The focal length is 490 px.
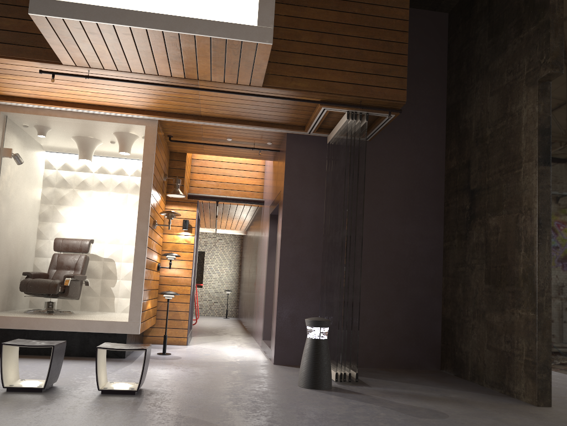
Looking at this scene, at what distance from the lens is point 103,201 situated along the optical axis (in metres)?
7.66

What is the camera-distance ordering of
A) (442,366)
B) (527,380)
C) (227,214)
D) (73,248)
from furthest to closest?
(227,214), (73,248), (442,366), (527,380)

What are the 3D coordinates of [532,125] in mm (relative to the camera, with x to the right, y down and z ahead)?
(2536, -1136, 4985)

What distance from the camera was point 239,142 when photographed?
7.21m

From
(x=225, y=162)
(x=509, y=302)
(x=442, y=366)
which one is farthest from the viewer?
(x=225, y=162)

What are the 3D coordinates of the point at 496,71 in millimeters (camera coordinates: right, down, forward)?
(2491, -1935, 5737)

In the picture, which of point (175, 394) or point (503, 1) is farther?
point (503, 1)

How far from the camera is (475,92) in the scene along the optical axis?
6.18m

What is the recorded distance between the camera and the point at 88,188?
25.1 ft

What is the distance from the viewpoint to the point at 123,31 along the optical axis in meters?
4.17

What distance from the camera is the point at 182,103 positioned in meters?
5.77

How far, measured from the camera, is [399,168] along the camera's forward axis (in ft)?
22.3

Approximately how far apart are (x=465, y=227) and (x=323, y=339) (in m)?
2.53

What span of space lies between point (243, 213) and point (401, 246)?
14.8ft

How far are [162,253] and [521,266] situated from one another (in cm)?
515

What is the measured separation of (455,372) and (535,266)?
2.00m

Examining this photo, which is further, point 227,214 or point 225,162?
point 227,214

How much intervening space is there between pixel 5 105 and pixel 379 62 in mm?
4497

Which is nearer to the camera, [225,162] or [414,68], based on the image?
[414,68]

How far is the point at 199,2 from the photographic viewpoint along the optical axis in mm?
5964

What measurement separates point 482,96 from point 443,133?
0.98 m

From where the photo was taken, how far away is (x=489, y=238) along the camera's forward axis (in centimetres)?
563

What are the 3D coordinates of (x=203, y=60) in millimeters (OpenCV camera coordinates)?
(-755, -1671, 4627)
